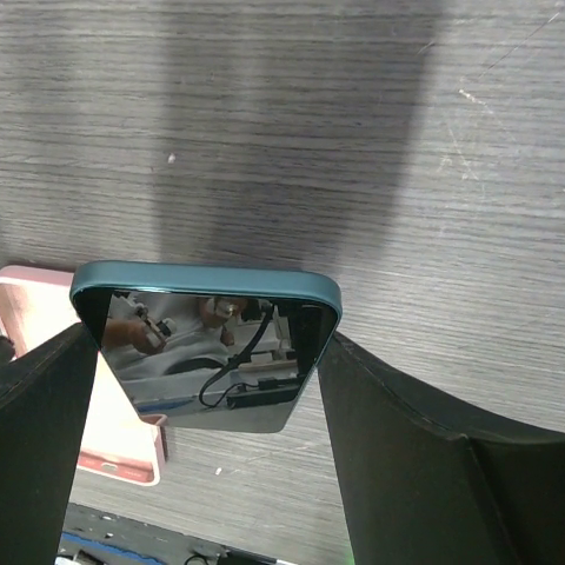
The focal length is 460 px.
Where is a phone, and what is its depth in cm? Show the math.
Pixel: (211, 347)
Edge pixels: (96, 341), (322, 354)
Apparent size = √((322 − 96)² + (354 − 341)²) = 226 px
True size ≈ 7.0 cm
Distance = focal length × true size ÷ apparent size = 460 × 7.0 ÷ 226 = 14.2 cm
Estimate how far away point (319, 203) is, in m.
0.160
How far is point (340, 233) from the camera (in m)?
0.165
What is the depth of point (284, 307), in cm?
12.4
